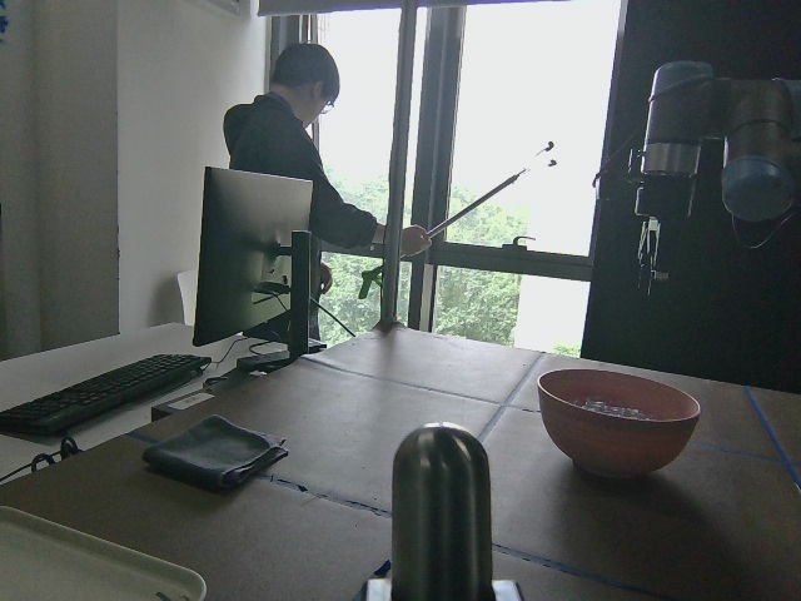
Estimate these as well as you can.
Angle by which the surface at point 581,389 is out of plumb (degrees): 25
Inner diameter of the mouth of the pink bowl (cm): 20
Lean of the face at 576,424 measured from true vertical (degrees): 6
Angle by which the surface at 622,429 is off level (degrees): 86
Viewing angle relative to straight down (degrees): 80
